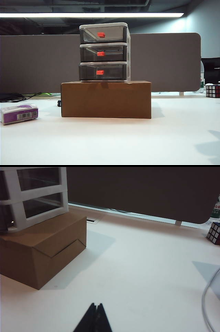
(1) I'd like to know the distance between the box at 41,250 and the spot at 147,276. (in cm)
Solution: 22.1
(2) Which is closer to the camera if you compare the box at 41,250 and the spot at 127,248?
Solution: box at 41,250
(3) Depth reading at the spot at 194,262 (cm)?
Solution: 41.1
